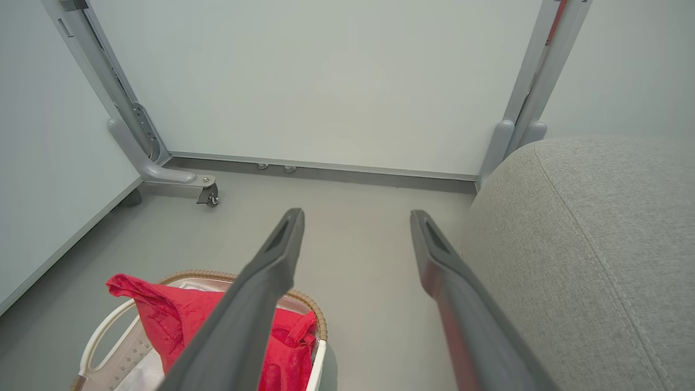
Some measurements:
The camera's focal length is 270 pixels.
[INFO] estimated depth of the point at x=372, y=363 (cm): 45.2
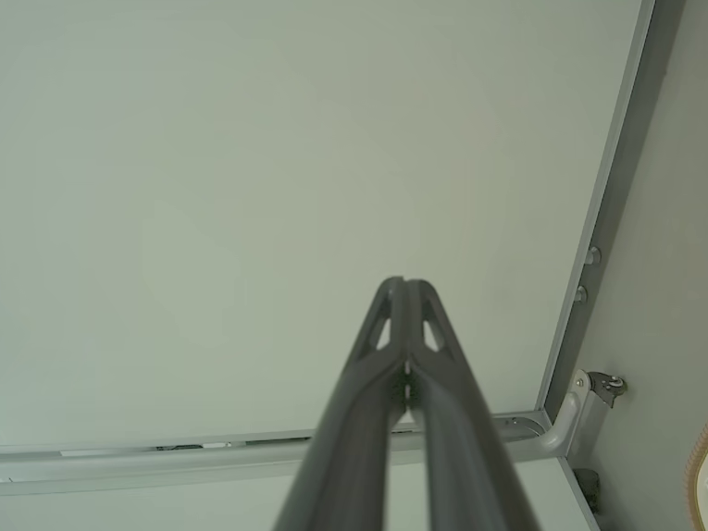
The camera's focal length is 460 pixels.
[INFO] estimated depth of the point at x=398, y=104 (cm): 64.8
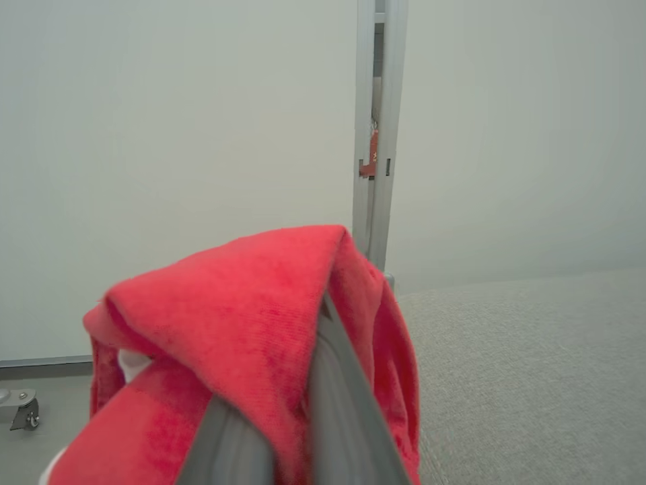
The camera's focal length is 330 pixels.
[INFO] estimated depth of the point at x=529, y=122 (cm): 71.2
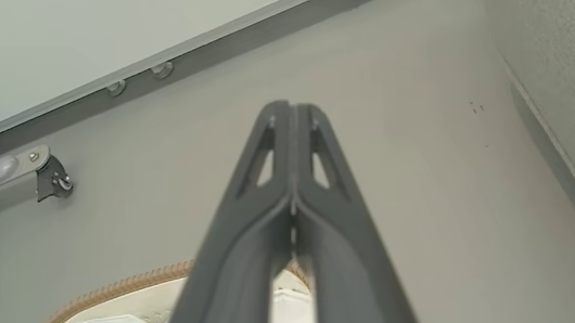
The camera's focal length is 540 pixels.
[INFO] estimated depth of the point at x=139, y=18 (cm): 75.4
